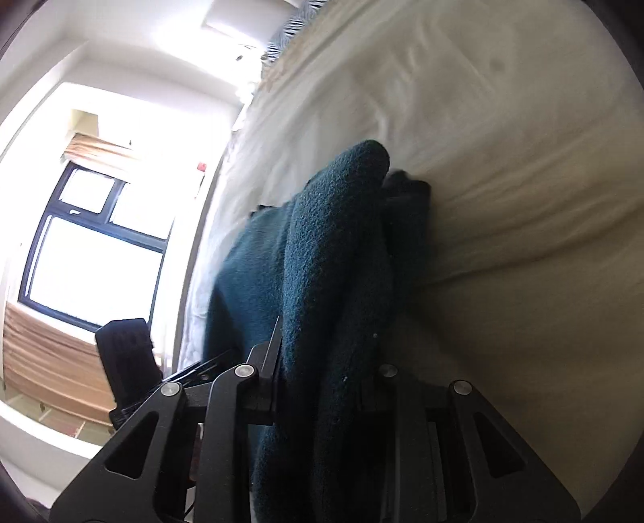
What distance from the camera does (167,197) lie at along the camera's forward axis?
2489 millimetres

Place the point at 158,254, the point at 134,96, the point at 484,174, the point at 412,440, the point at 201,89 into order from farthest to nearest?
the point at 158,254
the point at 201,89
the point at 134,96
the point at 484,174
the point at 412,440

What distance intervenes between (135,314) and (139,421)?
9.289 ft

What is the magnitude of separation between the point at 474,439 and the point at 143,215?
10.074 ft

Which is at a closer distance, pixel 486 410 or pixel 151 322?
pixel 486 410

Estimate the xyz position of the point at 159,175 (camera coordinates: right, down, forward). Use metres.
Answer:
(-1.718, -0.921, 2.260)

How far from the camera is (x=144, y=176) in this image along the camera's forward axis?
2169 mm

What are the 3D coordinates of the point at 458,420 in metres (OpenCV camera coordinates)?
(0.041, 0.046, 0.051)

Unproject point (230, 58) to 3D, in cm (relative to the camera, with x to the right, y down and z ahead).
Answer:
(-70.6, -168.0, 149.2)

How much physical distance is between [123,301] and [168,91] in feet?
7.039

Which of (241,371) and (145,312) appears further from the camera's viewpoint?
(145,312)

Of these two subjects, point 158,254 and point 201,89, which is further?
point 158,254

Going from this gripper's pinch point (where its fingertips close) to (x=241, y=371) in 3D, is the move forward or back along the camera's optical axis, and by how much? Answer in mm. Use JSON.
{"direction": "back", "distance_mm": 54}

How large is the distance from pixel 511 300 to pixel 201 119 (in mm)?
2386

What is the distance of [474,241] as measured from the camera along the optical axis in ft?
0.320

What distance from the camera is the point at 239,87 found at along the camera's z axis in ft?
5.954

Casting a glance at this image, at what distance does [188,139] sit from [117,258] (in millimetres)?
1475

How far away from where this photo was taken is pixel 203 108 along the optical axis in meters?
1.805

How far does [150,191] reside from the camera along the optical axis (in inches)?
92.47

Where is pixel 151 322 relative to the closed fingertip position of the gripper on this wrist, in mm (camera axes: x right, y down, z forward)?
(-1658, 615, 1954)

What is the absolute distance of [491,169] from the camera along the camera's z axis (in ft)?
0.307

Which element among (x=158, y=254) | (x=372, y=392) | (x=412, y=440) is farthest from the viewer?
(x=158, y=254)

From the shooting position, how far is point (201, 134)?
197.5 cm

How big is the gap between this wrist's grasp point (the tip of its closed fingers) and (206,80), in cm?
248.4

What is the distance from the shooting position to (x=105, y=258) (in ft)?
6.446

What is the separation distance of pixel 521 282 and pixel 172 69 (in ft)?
8.579

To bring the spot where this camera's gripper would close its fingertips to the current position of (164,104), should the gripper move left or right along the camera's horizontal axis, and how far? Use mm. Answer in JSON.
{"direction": "left", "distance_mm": 1311}
